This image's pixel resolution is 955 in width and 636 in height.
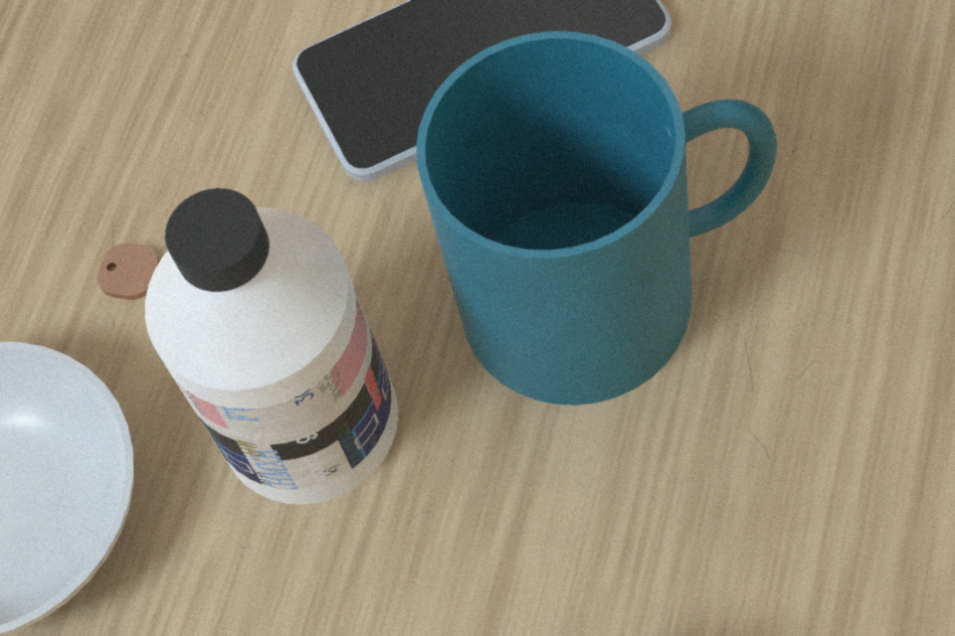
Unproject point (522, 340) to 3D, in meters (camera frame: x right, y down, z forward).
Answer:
(0.016, 0.008, 0.624)

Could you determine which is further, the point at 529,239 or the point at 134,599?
the point at 529,239

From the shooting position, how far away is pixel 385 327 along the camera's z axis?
0.690 metres

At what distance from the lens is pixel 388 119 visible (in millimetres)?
725

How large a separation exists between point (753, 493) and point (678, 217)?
11.1 cm

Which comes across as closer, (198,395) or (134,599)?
(198,395)

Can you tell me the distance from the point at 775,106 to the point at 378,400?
0.207 metres

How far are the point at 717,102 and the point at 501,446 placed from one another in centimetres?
15.2

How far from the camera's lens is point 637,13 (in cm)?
73.4

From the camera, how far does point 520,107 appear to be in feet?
2.097

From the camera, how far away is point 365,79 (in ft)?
2.414

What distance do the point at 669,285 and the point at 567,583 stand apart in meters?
0.112

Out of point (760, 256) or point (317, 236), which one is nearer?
point (317, 236)

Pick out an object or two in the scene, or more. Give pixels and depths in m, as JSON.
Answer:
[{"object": "bottle", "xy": [271, 347], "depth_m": 0.567}, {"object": "key", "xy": [127, 270], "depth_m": 0.713}]

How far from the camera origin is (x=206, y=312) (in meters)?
0.562

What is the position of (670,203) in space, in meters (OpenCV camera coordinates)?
(0.063, -0.037, 0.580)

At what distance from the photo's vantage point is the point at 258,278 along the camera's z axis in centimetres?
55.9

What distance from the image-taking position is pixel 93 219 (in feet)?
2.397
